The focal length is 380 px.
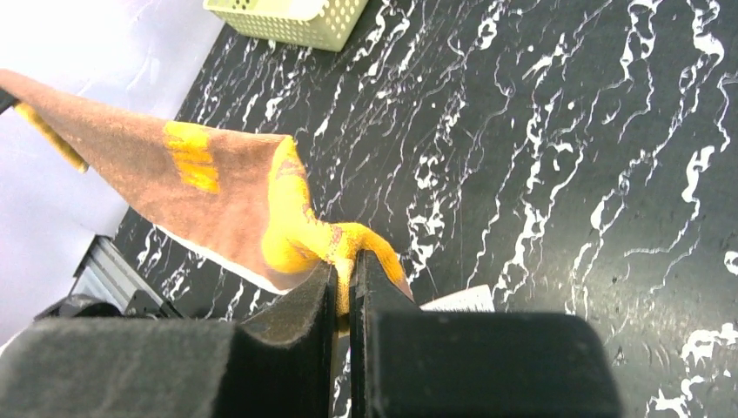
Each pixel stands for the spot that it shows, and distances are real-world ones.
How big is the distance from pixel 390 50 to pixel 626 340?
445 millimetres

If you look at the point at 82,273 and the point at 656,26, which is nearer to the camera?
the point at 656,26

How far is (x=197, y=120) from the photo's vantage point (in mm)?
715

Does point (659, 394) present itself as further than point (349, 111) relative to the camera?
No

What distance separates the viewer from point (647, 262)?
0.323 metres

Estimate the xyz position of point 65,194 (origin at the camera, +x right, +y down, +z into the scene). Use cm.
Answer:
(-56.3, -3.4, 69.1)

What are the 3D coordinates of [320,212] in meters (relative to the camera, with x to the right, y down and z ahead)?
(-0.066, 0.000, 0.511)

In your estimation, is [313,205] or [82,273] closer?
[313,205]

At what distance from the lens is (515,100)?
1.389ft

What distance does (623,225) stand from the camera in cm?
34.0

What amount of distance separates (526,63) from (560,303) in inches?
10.60

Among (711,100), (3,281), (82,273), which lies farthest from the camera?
(82,273)

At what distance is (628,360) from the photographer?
311 millimetres

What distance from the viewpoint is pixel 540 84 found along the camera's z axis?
16.35 inches

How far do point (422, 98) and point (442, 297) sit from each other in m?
0.251

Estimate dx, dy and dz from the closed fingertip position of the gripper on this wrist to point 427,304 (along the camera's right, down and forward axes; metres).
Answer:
(0.071, 0.081, 0.255)

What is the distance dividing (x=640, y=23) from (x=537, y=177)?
0.624ft

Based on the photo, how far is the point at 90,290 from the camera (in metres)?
0.726

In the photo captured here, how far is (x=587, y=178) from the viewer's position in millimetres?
365

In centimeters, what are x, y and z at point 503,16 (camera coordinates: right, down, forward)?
(16.5, -24.2, 46.3)

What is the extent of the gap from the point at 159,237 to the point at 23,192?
0.777 feet

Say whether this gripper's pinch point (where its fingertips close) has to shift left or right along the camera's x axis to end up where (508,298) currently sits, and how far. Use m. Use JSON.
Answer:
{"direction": "right", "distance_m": 0.144}

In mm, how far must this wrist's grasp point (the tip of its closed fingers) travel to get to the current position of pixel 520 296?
272

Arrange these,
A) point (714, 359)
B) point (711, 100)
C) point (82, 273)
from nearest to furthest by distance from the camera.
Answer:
point (714, 359) → point (711, 100) → point (82, 273)

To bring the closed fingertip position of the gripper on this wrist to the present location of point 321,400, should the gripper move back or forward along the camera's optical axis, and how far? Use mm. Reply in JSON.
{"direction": "back", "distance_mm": 65}

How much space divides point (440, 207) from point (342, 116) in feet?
0.692

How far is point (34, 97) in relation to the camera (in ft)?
1.094
